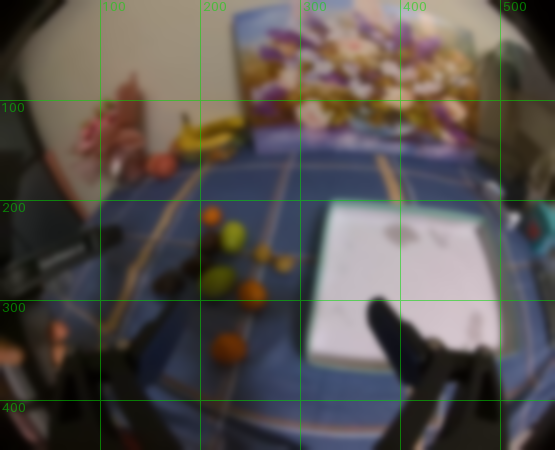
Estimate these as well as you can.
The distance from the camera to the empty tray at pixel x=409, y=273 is 23.6cm.
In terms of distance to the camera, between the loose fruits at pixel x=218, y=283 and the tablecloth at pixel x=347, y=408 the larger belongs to the loose fruits.
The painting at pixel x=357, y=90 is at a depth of 35.4cm.
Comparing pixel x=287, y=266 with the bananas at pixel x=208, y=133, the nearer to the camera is pixel x=287, y=266.
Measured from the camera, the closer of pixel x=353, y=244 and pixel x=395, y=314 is pixel x=395, y=314.
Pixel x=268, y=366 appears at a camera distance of 19.8cm.
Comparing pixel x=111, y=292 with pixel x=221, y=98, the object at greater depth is pixel x=221, y=98.
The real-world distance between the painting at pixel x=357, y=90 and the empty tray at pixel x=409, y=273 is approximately 38.3cm.
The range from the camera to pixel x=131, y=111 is 42.8cm.
